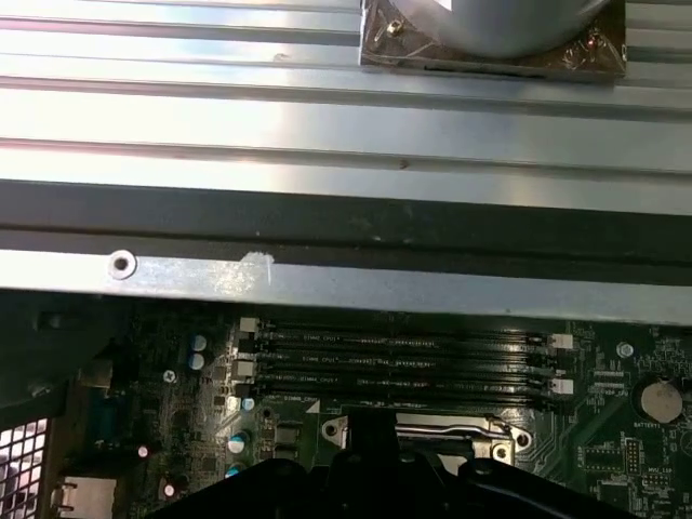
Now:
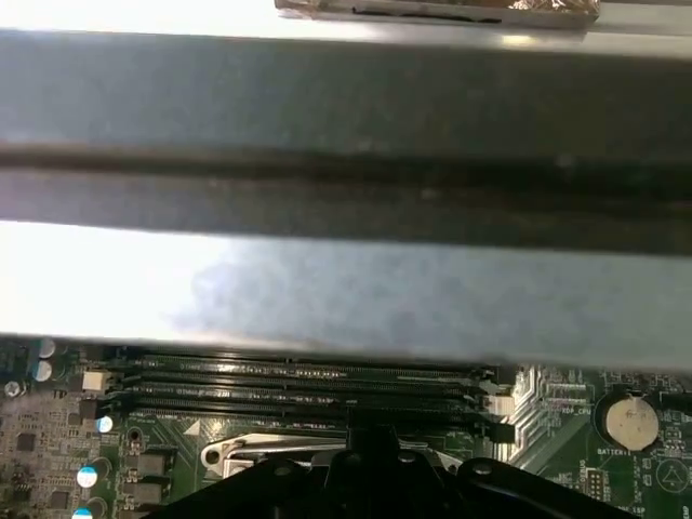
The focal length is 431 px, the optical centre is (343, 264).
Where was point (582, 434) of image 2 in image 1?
[621, 411]
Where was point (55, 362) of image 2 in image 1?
[206, 355]
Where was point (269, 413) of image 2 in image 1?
[375, 395]
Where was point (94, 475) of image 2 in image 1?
[242, 443]
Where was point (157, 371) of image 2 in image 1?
[284, 362]
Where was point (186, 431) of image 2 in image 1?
[308, 410]
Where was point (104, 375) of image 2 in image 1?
[253, 365]
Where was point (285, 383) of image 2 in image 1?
[387, 371]
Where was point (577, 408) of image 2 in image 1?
[617, 390]
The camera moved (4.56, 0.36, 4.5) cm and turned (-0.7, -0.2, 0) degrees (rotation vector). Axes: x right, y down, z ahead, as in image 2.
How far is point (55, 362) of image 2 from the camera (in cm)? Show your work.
Match in image 1: (206, 355)
Lens distortion: small
Without the rotation = (206, 355) rotated by (0.7, 0.2, 0) degrees = (208, 349)
Shift in x = 208 - 55 = 153 px
Pixels from centre = 208 - 343 = -135 px
Depth = (focal length · move right - pixels from centre · move ahead) / shift = (431 · 4.56 - (-135) · 4.5) / 153 = (1965.36 - (-607.5)) / 153 = 2572.86 / 153 = 16.8 cm
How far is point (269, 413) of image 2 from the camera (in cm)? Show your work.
Match in image 1: (375, 395)
Lens distortion: small
Without the rotation = (375, 395) rotated by (0.7, 0.2, 0) degrees = (376, 389)
Shift in x = 376 - 269 = 107 px
Pixels from centre = 376 - 343 = 33 px
Depth = (focal length · move right - pixels from centre · move ahead) / shift = (431 · 4.56 - 33 · 4.5) / 107 = (1965.36 - 148.5) / 107 = 1816.86 / 107 = 17.0 cm
